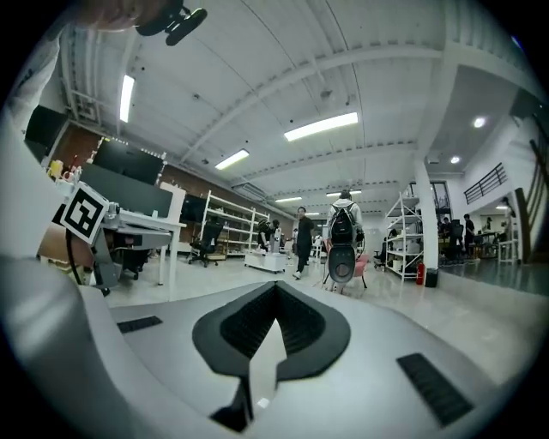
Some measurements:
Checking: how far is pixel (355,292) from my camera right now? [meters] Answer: approximately 1.681 m
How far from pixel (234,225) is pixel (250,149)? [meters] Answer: approximately 2.813 m
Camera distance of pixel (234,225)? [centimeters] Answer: approximately 474.3 cm
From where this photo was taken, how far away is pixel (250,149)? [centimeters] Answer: approximately 298.1 cm
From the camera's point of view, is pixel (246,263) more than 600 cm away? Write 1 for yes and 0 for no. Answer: 0
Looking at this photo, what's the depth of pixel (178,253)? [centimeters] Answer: approximately 321.6 cm
